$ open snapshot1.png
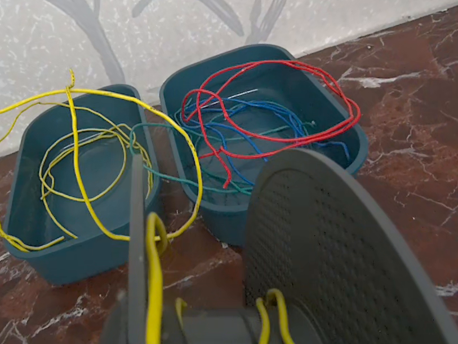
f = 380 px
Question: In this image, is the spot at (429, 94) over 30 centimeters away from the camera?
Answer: yes

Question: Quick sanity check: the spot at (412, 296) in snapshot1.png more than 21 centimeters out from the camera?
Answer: no

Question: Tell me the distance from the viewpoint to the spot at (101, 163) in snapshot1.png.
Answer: 49 centimeters

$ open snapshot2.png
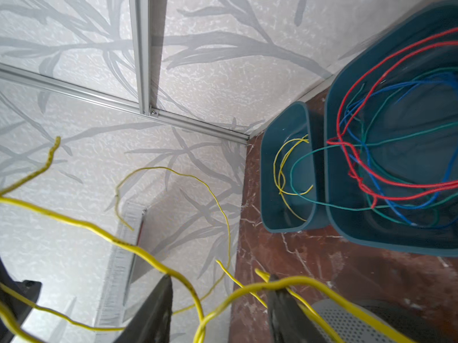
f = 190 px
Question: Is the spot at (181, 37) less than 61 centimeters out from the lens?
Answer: yes

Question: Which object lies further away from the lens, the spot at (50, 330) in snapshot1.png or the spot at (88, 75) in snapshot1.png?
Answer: the spot at (88, 75) in snapshot1.png

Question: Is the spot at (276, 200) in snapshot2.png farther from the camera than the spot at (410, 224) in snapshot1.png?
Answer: yes

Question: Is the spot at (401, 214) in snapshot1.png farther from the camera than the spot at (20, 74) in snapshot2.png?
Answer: no

